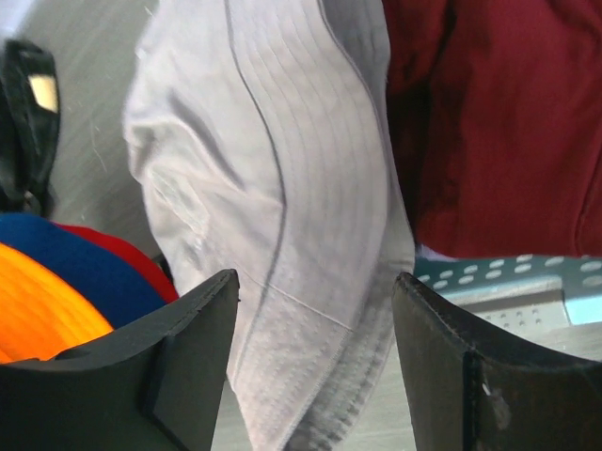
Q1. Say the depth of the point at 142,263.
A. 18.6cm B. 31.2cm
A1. B.

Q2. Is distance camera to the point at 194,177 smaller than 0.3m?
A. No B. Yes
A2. B.

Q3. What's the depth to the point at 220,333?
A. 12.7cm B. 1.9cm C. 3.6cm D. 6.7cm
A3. A.

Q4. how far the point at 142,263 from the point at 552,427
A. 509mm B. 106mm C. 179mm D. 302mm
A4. D.

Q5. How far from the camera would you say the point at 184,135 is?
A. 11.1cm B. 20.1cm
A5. B.

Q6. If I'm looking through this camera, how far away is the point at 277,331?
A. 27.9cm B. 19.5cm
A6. B.

